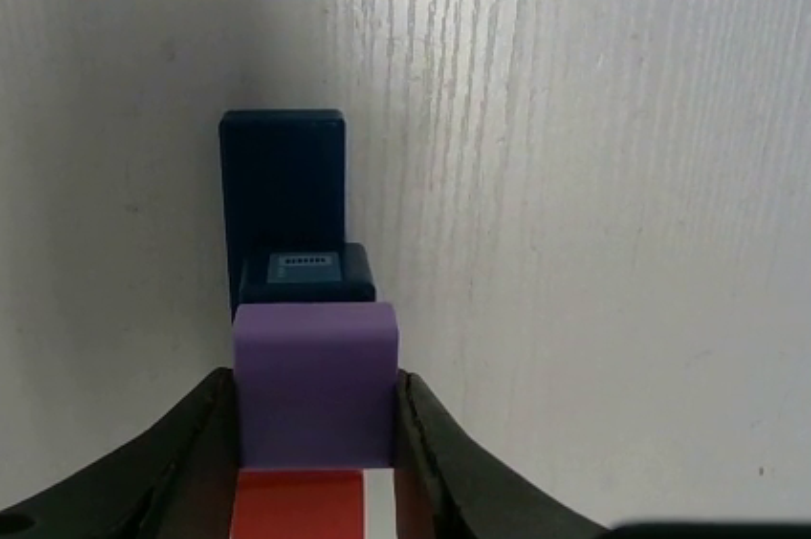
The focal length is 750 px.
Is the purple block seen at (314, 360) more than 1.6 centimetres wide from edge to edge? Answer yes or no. yes
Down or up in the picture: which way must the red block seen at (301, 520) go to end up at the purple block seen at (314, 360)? up
